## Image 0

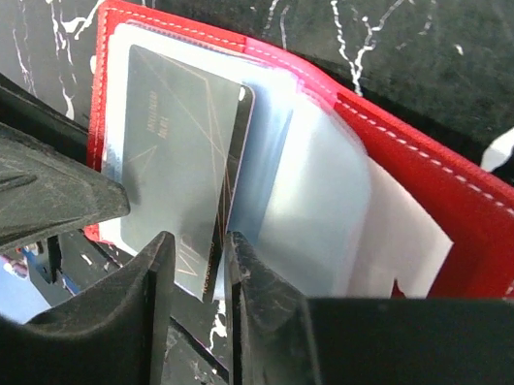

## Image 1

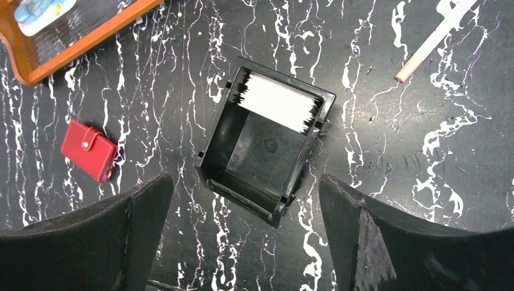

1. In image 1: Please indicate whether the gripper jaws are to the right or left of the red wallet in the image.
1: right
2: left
1: right
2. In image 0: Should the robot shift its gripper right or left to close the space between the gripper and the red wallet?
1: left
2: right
2: right
